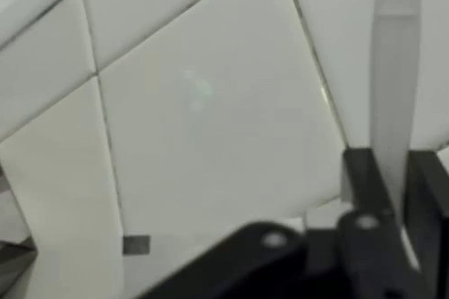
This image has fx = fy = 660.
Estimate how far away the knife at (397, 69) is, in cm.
17.5
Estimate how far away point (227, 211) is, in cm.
26.2
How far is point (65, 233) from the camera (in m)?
0.312
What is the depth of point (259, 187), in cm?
25.7
